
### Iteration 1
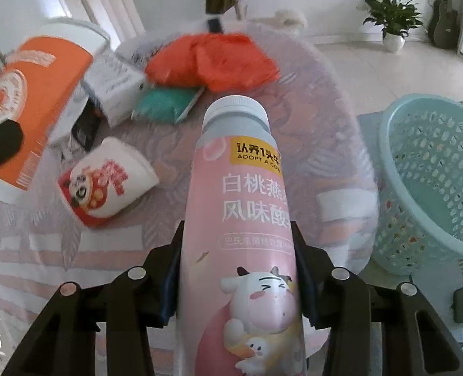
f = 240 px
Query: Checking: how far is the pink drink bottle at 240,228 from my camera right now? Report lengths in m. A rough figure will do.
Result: 0.08 m

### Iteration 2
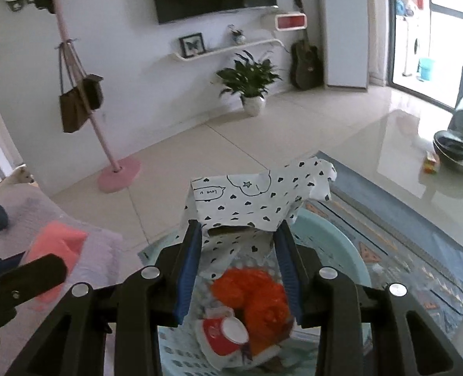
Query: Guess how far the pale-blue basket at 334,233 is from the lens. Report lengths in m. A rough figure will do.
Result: 0.27 m
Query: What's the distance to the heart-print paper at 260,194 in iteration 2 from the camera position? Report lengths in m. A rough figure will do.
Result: 0.14 m
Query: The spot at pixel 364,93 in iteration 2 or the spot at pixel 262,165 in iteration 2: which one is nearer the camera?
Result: The spot at pixel 262,165 in iteration 2
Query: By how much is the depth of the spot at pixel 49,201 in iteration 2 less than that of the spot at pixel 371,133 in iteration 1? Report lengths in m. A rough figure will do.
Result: 0.25 m
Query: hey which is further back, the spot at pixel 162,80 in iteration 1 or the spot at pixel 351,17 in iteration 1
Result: The spot at pixel 351,17 in iteration 1
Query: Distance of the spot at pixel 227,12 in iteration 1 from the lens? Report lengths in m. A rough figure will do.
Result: 1.29 m
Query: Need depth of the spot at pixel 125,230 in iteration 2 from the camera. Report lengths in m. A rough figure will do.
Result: 1.18 m
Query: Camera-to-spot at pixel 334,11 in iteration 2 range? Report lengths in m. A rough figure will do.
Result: 1.61 m
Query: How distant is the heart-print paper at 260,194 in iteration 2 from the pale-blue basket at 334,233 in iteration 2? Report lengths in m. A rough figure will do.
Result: 0.18 m
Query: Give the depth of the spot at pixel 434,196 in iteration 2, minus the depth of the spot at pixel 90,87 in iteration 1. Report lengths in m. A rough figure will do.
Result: 0.35 m
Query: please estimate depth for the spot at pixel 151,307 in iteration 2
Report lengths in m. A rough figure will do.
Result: 0.07 m
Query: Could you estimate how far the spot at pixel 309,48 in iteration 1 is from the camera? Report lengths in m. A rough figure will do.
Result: 0.23 m
